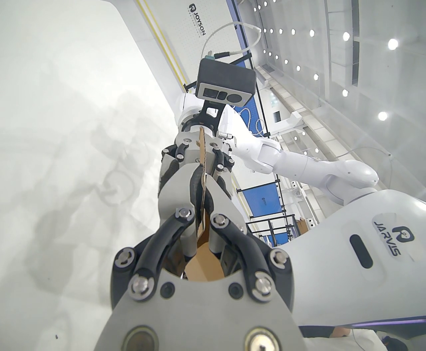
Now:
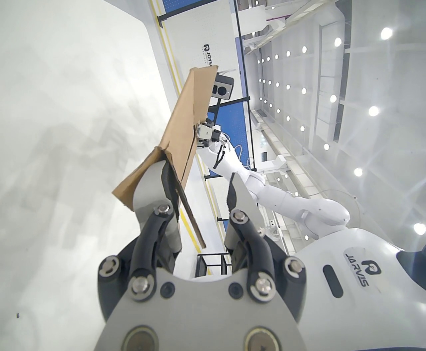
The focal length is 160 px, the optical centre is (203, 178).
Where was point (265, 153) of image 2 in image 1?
[277, 113]
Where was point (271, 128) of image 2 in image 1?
[280, 83]
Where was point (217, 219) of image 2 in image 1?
[237, 190]
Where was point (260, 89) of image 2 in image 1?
[262, 41]
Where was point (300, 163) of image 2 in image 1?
[317, 116]
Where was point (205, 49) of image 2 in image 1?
[192, 9]
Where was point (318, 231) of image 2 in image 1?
[343, 196]
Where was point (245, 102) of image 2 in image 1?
[246, 60]
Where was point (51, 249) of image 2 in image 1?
[71, 272]
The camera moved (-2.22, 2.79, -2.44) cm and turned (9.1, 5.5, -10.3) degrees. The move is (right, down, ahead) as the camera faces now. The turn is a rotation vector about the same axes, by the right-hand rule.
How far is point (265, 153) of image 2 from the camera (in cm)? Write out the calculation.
Match in image 1: (277, 113)
Lens distortion: small
Without the rotation = (277, 113) rotated by (-9.1, -5.5, 10.3) degrees = (264, 154)
Disparity in x = 264 − 265 = -1 px, too small to triangulate
Depth by eye ≈ 642.9 cm
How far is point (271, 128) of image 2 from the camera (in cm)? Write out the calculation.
Match in image 1: (280, 83)
Lens distortion: small
Without the rotation = (280, 83) rotated by (-9.1, -5.5, 10.3) degrees = (269, 130)
Disparity in x = 269 − 271 = -2 px, too small to triangulate
Depth by eye ≈ 668.3 cm
